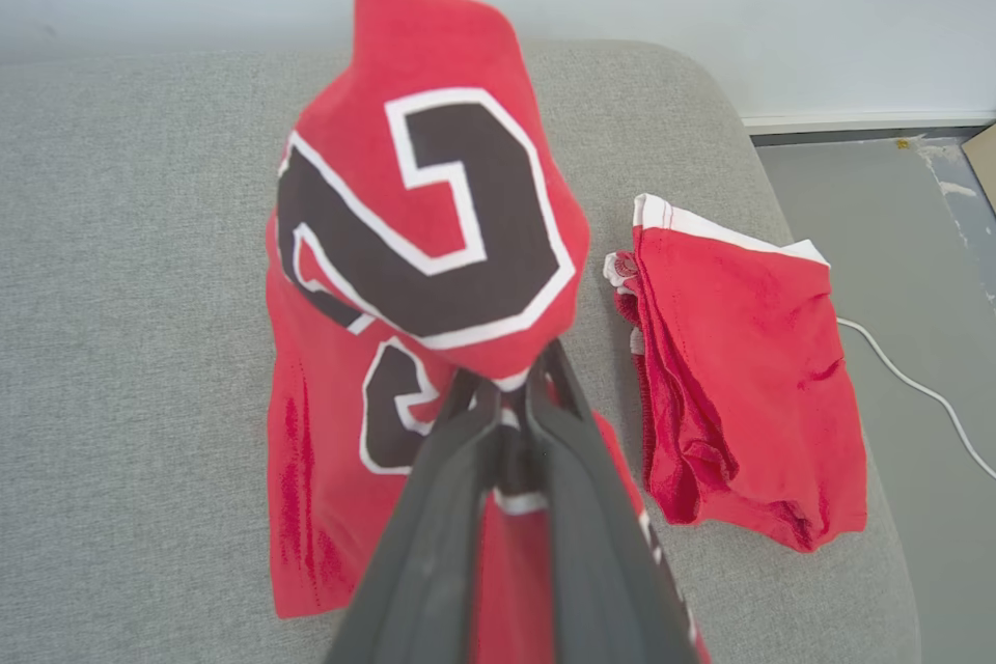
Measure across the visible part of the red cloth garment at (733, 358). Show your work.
Actual size ≈ 16.9 cm
Endpoints: (708, 221), (767, 535)
Size in pixels = sqrt((767 - 708)^2 + (535 - 221)^2) = 319 px
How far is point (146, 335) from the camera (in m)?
0.239
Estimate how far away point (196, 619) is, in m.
0.213
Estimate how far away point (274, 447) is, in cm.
23.4
